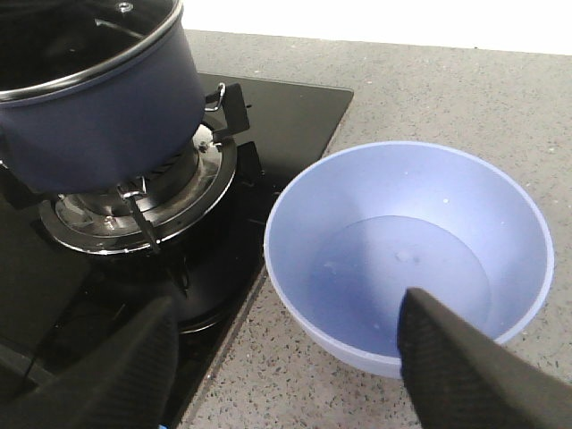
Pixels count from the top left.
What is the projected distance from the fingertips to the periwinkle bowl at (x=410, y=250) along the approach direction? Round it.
about 17 centimeters
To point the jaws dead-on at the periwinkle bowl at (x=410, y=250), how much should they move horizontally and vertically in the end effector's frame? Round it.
8 centimeters to the right, then 6 centimeters down
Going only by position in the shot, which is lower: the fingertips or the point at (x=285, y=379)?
the point at (x=285, y=379)
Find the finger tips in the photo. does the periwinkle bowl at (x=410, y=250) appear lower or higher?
higher
